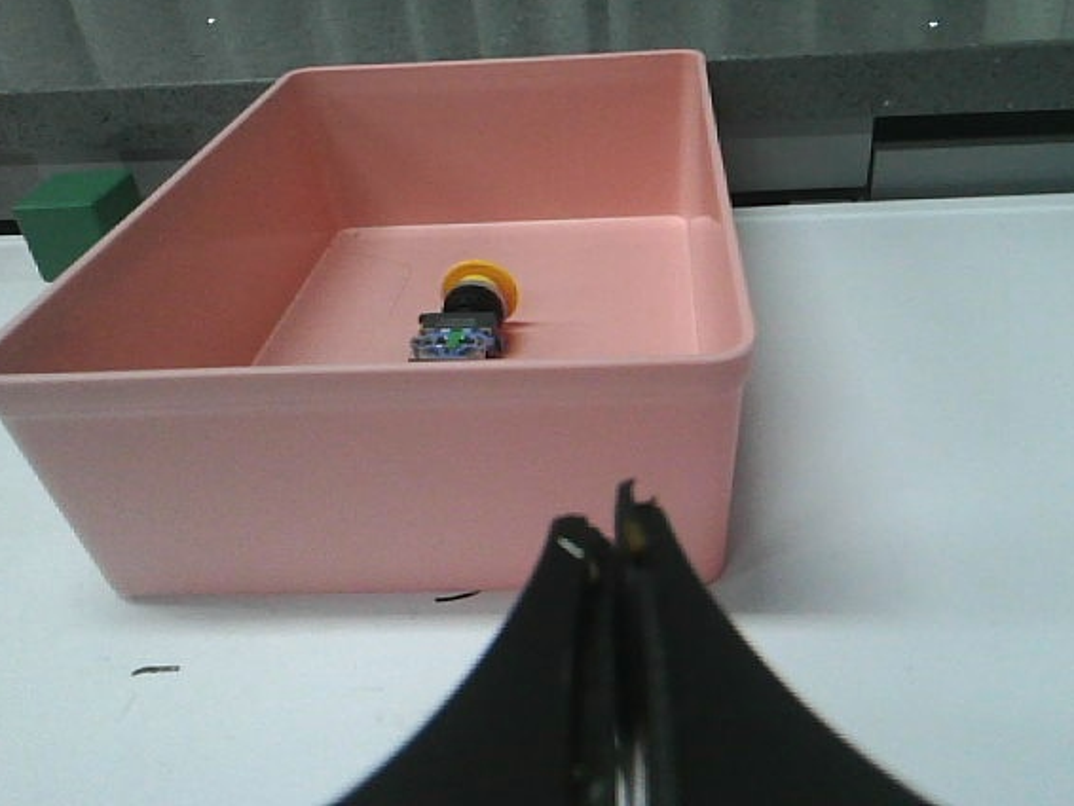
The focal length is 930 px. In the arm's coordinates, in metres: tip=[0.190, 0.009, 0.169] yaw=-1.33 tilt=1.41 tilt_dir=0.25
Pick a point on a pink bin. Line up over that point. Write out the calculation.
Pink bin: at (213, 397)
Where the gripper would land: below the picture
Error right in the picture ≈ -0.123 m
Error up in the picture ≈ 0.146 m
Picture right, in the arm's axes = (cos(yaw), sin(yaw)) = (cos(-1.33), sin(-1.33)) = (0.238, -0.971)
Picture up, in the arm's axes = (-sin(yaw), cos(yaw)) = (0.971, 0.238)
Move = error right × picture right + error up × picture up = -0.123 × (0.238, -0.971) + 0.146 × (0.971, 0.238) = (0.112, 0.154) m
Goal = tip + move = (0.190, 0.009) + (0.112, 0.154) = (0.302, 0.163) m
Distance to move = √(0.112² + 0.154²) = 0.190 m
Lined up to begin with (within 0.02 m)? 0.190 ≥ 0.02, so no
